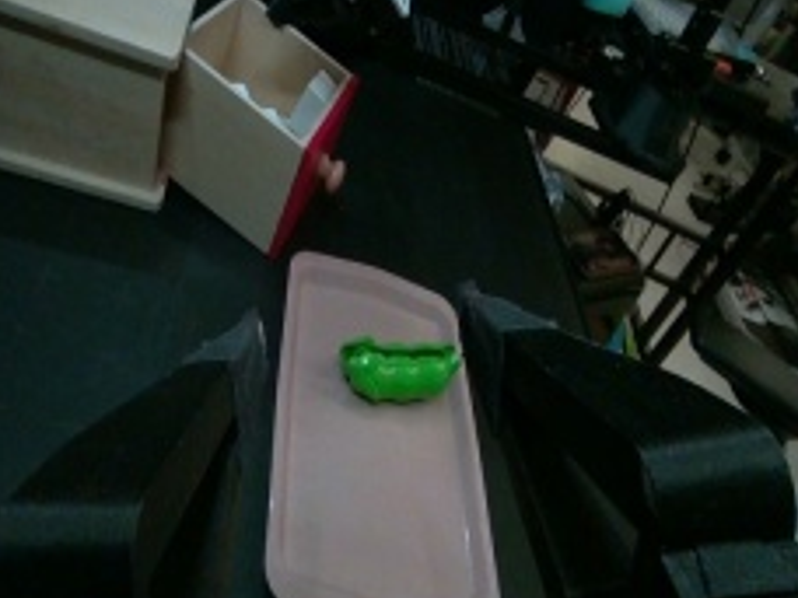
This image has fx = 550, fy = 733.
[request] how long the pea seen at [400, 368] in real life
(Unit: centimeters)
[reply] 8.5 centimeters.
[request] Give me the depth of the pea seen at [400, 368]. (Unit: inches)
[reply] 15.4 inches.
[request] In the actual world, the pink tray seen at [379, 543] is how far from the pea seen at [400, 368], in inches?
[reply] 3.5 inches.
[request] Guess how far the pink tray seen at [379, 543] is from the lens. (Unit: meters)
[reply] 0.347 meters.
